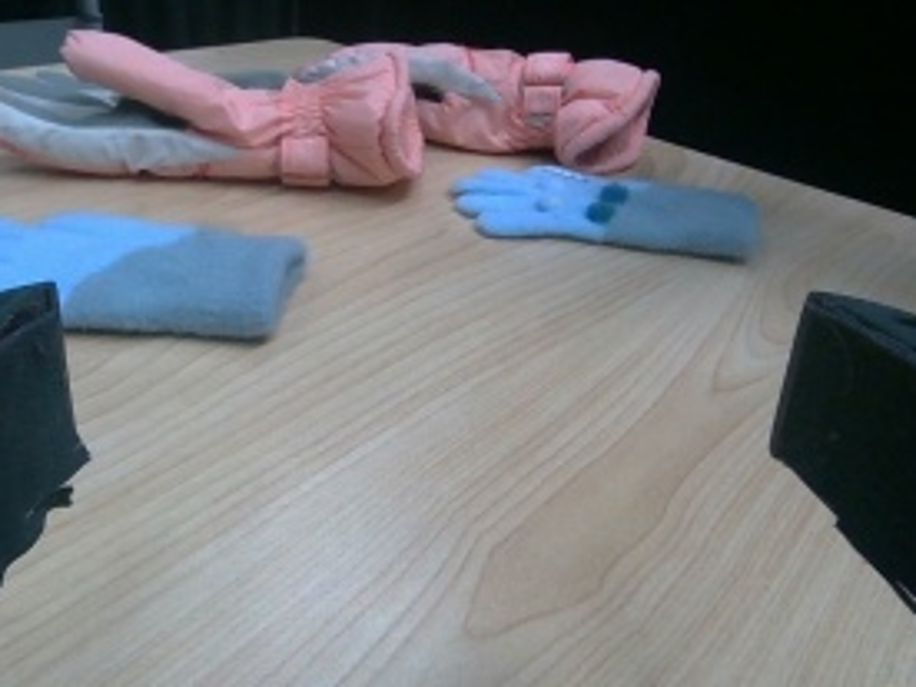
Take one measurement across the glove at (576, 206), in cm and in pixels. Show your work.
Actual size ≈ 13.4 cm
Endpoints: (455, 194), (759, 225)
Size in the image = √((759 − 455)² + (225 − 194)²) = 306 px
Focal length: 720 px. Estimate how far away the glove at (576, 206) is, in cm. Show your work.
Distance from the camera = focal length × actual size ÷ size in the image = 720 × 13.4 ÷ 306 = 31.5 cm
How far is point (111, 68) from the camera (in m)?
0.315
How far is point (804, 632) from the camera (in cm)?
15.3
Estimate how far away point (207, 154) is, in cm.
32.7
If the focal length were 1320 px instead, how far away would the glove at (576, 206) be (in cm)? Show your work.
Distance from the camera = focal length × actual size ÷ size in the image = 1320 × 13.4 ÷ 306 = 57.8 cm
